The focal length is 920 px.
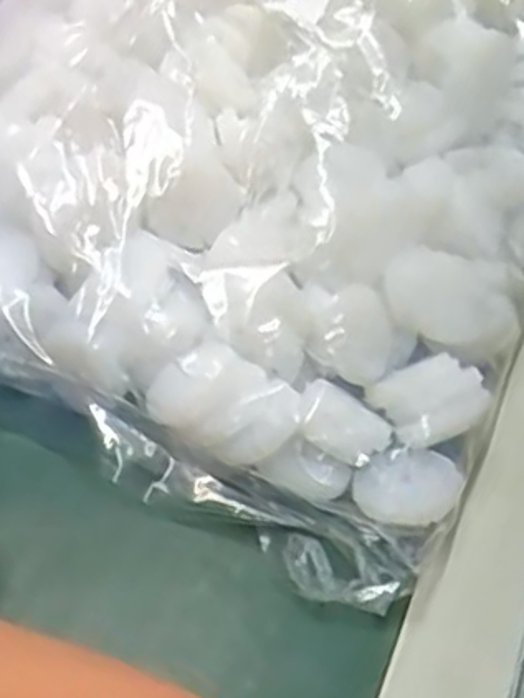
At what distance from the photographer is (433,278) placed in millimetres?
385

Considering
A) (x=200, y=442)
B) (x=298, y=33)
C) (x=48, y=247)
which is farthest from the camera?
(x=298, y=33)

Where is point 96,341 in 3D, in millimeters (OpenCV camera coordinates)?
(-62, -3, 344)

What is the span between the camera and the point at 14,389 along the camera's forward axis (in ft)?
1.168

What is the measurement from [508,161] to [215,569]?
24.2cm

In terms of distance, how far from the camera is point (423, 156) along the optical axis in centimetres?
42.3

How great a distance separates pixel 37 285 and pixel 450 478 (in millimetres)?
175

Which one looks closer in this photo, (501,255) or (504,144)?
(501,255)

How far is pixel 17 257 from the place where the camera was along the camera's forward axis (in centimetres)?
36.6

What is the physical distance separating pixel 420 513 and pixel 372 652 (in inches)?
2.07

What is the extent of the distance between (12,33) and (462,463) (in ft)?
0.961

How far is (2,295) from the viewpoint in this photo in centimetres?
34.9

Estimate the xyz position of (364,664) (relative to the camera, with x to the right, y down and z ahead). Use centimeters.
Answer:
(3.5, 10.6, 30.6)

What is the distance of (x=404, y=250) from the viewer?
1.267ft

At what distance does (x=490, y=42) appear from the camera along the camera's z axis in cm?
48.3

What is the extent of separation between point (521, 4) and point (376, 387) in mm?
242

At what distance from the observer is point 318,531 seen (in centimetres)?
32.0

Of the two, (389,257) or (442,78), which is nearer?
(389,257)

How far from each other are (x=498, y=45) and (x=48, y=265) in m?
0.259

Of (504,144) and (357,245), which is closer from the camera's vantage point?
(357,245)

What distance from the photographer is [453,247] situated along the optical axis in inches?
15.52

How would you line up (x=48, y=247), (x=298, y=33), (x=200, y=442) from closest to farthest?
(x=200, y=442) → (x=48, y=247) → (x=298, y=33)

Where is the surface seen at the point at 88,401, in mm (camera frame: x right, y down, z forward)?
(-65, 20, 340)
